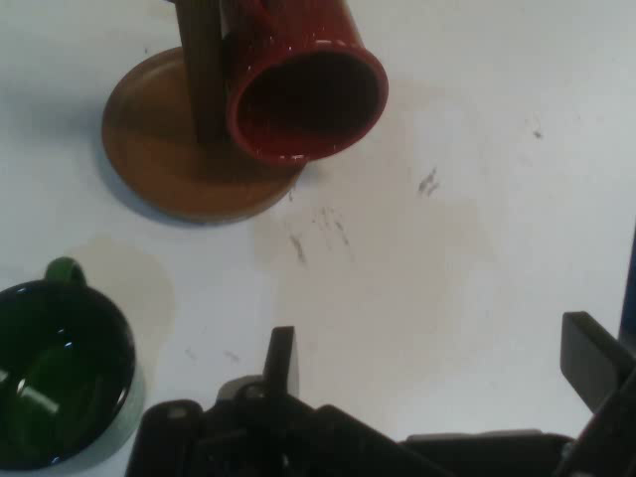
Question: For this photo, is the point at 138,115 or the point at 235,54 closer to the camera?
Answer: The point at 235,54.

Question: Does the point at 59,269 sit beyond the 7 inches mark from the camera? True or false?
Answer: True

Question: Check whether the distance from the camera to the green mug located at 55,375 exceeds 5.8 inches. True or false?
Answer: True

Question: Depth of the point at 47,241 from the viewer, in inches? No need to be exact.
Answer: The camera is 15 inches from the point at 47,241.

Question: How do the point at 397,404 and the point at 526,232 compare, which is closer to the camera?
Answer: I'd say the point at 397,404.

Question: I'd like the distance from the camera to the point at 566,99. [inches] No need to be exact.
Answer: Close to 19 inches.

